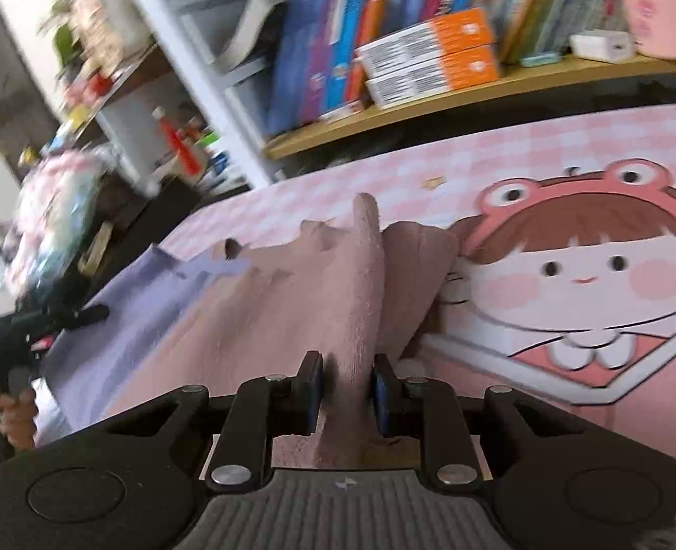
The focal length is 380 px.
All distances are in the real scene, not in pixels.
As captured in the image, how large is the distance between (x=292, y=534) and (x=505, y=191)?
0.256 meters

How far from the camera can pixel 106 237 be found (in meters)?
0.577

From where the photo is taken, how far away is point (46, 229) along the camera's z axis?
0.538 m

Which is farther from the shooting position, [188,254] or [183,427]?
[188,254]

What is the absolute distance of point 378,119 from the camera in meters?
0.415

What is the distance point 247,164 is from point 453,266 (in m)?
0.393

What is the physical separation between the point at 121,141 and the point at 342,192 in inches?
25.32

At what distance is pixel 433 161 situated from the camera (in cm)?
33.7

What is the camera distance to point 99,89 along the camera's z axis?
60.5 cm

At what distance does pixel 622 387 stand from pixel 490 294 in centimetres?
8.5

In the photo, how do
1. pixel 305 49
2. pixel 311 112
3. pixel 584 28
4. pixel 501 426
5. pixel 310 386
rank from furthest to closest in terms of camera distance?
1. pixel 311 112
2. pixel 305 49
3. pixel 584 28
4. pixel 310 386
5. pixel 501 426

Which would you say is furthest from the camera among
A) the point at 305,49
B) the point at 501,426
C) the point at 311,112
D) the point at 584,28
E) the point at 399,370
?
the point at 311,112

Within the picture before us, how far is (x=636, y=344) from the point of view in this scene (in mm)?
119

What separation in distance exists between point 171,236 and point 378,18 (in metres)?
0.455

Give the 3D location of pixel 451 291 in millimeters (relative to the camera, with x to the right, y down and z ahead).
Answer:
(60, 9, 197)

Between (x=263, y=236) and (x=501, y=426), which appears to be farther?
(x=263, y=236)

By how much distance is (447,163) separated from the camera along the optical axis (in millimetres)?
321

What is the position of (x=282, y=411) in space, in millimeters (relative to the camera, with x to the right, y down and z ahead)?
(-13, 33, 88)

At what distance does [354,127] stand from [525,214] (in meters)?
0.279

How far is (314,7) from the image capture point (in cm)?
40.3

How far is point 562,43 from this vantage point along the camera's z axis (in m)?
0.299

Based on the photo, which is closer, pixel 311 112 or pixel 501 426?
pixel 501 426

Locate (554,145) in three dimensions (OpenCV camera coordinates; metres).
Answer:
(0.174, -0.104, 0.262)
